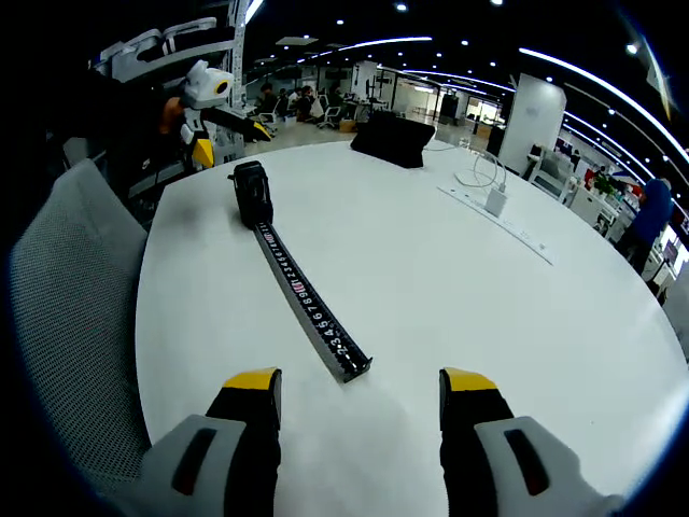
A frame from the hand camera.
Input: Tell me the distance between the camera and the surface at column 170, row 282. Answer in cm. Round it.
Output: 22 centimeters
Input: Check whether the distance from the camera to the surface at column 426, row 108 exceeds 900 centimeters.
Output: No
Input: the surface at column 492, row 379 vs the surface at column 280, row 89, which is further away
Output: The surface at column 280, row 89
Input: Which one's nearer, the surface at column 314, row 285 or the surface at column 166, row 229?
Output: The surface at column 314, row 285
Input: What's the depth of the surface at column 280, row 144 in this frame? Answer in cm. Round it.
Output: 328 centimeters
